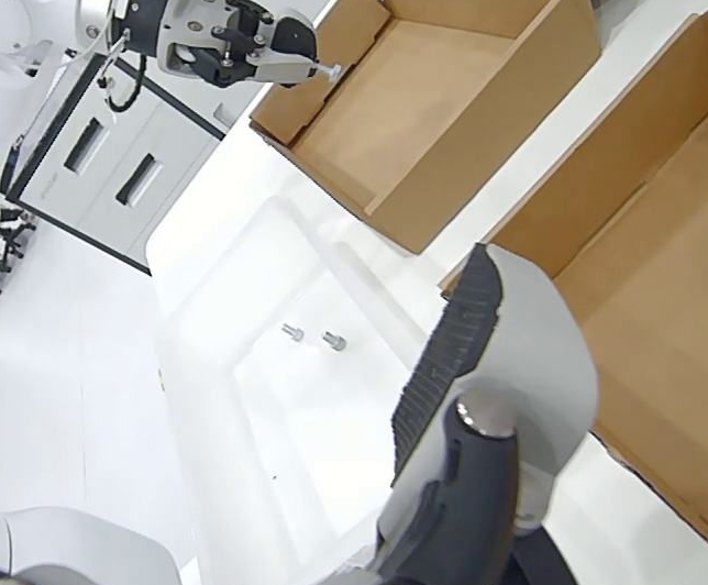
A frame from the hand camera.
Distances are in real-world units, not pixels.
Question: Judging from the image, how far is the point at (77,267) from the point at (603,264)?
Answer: 3.339 metres.

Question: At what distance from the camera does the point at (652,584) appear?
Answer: 0.288 metres.

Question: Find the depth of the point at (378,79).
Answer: 0.627 metres.

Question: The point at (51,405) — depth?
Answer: 2.511 metres.

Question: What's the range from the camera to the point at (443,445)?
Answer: 0.080 metres.

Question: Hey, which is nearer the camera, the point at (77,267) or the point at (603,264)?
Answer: The point at (603,264).

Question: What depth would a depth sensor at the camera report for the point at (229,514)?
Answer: 0.393 metres.

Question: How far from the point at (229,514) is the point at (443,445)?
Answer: 0.363 metres.

